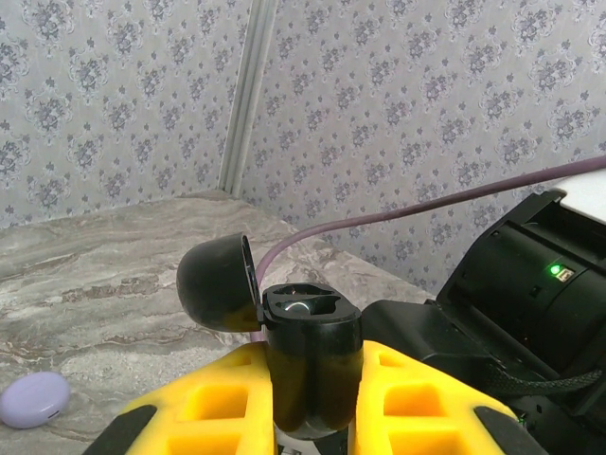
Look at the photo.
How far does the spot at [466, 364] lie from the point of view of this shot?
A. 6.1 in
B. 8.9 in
A. 6.1 in
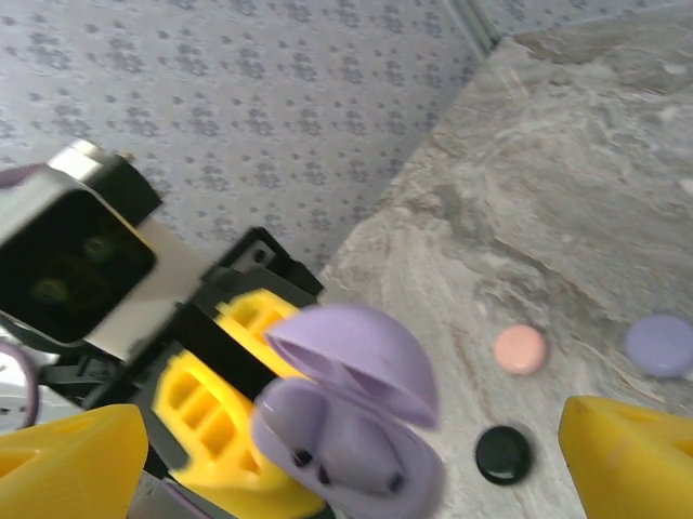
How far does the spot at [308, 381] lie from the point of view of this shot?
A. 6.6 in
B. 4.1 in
B. 4.1 in
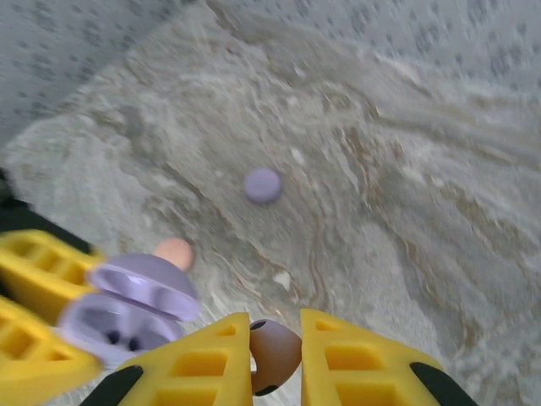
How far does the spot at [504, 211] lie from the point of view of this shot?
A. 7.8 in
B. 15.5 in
B. 15.5 in
